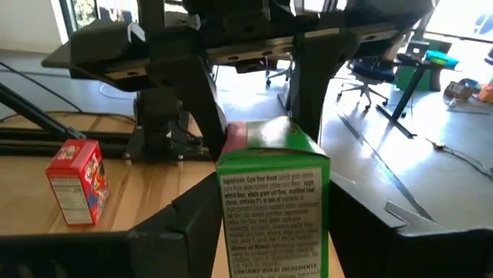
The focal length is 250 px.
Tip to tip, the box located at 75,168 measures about 13.6 cm.
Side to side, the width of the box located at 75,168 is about 8.1 cm.
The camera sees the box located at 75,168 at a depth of 33.8 cm.
